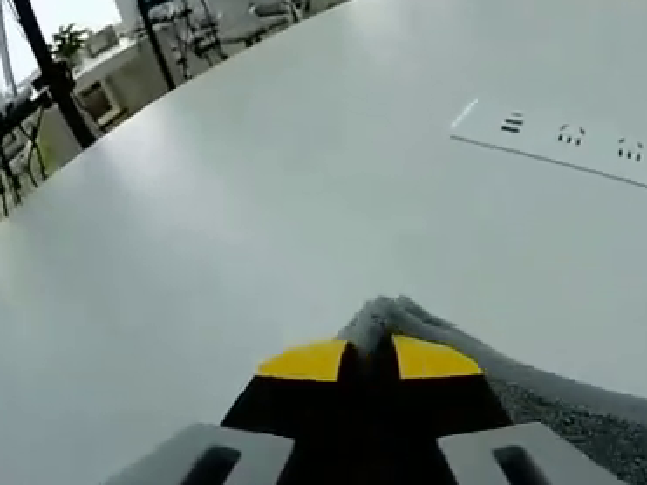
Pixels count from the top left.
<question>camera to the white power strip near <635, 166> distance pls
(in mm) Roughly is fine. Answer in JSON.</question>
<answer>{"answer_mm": 156}</answer>
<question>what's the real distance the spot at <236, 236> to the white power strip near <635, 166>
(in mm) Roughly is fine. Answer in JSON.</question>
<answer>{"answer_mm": 245}</answer>
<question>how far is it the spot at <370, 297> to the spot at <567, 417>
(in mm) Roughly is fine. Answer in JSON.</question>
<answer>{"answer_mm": 98}</answer>
